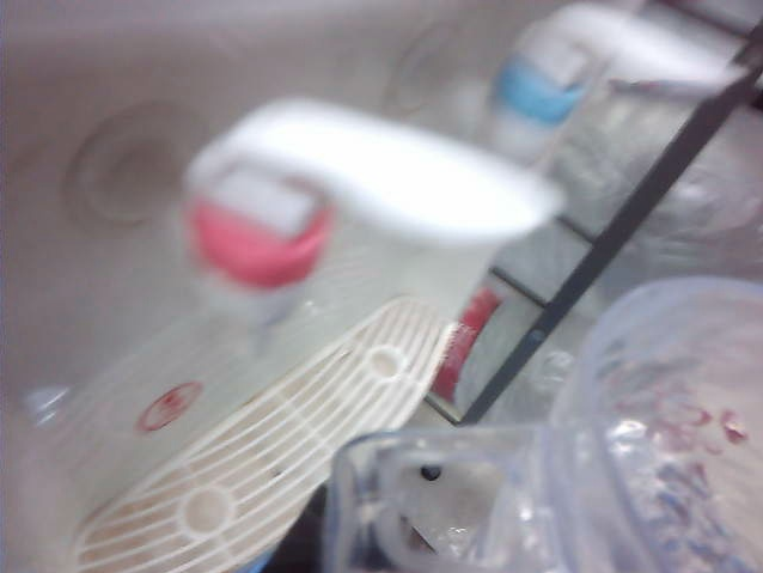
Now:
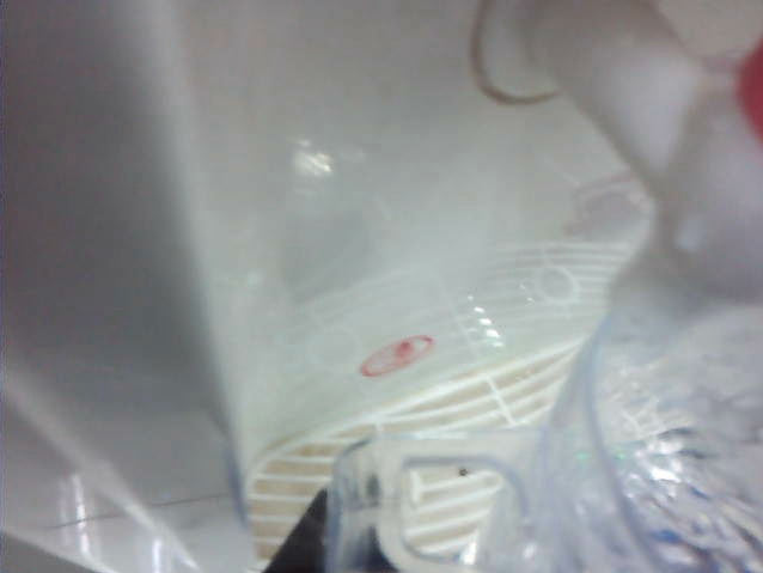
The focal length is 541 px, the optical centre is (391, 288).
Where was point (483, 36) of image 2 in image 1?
[82, 203]
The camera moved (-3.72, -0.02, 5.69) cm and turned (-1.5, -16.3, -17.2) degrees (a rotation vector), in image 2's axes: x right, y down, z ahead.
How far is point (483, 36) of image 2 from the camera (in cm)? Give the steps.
Same point in image 1: (82, 203)
Lens distortion: small
Without the rotation = (82, 203) rotated by (1.5, 16.3, 17.2) degrees = (294, 140)
Parallax in x = 294 − 483 = -189 px
Pixels from centre = 294 − 391 = -97 px
Depth = (focal length × move right − pixels from centre × move ahead) ÷ parallax = (541 × (-3.72) − (-97) × 5.69) ÷ (-189) = (-2012.52 − (-551.93)) ÷ (-189) = -1460.59 ÷ (-189) = 7.7 cm
